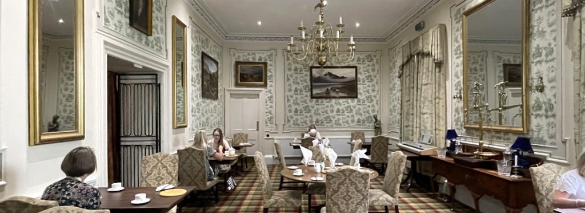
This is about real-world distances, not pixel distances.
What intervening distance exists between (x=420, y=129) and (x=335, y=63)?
11.4ft

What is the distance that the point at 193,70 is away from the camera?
6.26 meters

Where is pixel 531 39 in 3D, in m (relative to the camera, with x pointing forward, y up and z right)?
(3.68, 0.82, 2.94)

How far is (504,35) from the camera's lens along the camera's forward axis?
4.08 meters

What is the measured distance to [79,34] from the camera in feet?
9.44

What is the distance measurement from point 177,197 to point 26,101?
4.54 ft

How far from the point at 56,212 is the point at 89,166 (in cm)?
96

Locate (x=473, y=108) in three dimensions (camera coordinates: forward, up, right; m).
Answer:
(4.66, -0.03, 2.83)

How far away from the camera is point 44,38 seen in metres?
2.46

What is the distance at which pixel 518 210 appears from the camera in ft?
10.5

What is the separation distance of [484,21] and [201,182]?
4829mm

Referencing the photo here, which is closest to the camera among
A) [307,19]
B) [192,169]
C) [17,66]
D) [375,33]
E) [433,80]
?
[17,66]

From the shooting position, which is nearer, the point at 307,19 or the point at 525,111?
the point at 525,111

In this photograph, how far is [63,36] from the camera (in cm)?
268

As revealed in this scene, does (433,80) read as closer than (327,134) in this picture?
Yes

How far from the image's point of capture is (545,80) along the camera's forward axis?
3.46 metres

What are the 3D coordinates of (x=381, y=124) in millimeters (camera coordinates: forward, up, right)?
(9047, -544, 2704)

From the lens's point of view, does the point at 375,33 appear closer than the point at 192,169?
No

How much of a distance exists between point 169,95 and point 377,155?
458 cm

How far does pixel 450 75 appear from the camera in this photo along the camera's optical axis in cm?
539

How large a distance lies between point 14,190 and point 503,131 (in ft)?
17.3

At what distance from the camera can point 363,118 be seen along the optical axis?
9109mm

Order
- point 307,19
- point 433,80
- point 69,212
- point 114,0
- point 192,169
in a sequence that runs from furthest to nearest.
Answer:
1. point 307,19
2. point 433,80
3. point 192,169
4. point 114,0
5. point 69,212
